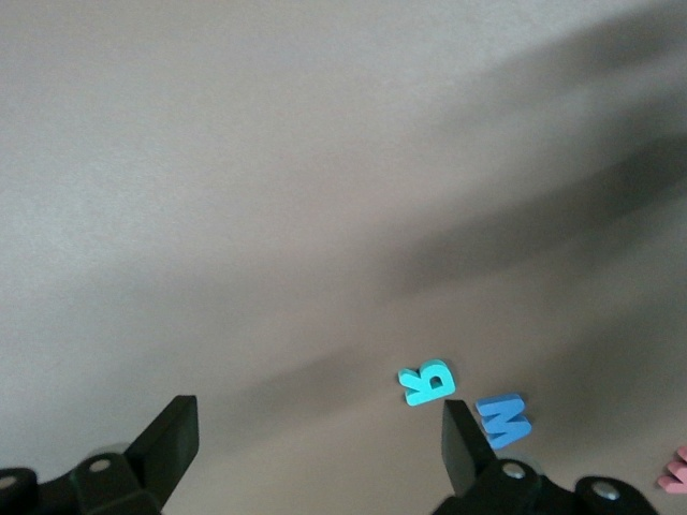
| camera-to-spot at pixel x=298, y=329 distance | 27.7 cm. |
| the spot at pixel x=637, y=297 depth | 27.8 cm. |
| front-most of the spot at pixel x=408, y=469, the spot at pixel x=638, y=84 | The spot at pixel x=638, y=84. |
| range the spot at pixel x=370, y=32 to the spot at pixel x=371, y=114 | 4.4 cm. |
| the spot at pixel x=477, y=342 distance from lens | 28.3 cm. |
